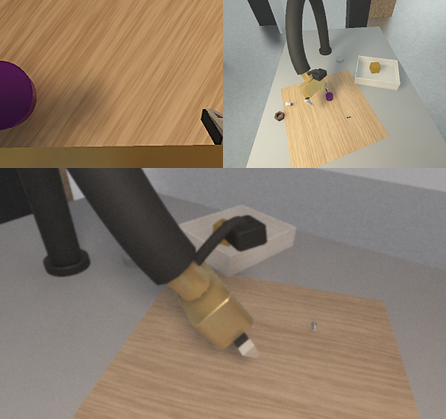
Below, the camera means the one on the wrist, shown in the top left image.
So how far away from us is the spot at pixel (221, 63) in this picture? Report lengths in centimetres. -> 20.9
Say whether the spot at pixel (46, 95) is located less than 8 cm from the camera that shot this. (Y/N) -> N.
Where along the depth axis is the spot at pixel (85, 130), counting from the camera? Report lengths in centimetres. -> 18.6
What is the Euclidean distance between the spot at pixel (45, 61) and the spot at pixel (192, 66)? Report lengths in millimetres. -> 104
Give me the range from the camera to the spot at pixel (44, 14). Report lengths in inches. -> 7.4
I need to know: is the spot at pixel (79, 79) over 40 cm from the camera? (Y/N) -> N.
